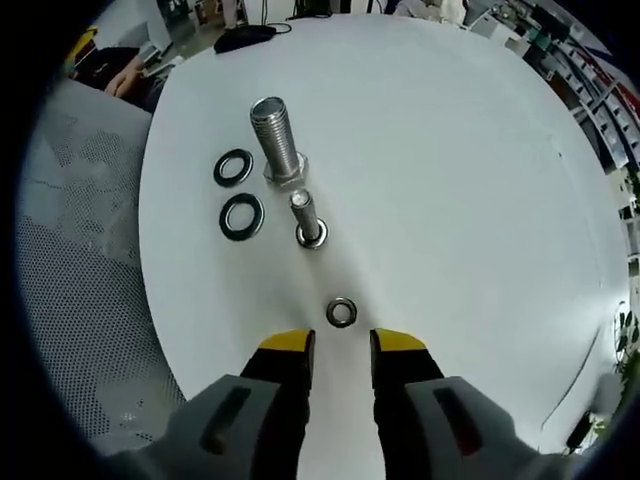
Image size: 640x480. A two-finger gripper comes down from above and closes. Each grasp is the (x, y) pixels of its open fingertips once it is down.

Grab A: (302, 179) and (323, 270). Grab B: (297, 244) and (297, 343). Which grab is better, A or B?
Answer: A

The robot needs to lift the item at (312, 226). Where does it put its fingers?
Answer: [[279, 230], [336, 212]]

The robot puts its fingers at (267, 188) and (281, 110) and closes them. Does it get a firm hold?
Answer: Yes

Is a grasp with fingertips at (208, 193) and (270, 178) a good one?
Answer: No

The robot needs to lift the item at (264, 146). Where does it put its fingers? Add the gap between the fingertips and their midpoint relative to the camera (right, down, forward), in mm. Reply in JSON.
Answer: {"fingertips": [[240, 154], [320, 139]], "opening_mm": 50, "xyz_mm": [-34, -55, 114]}

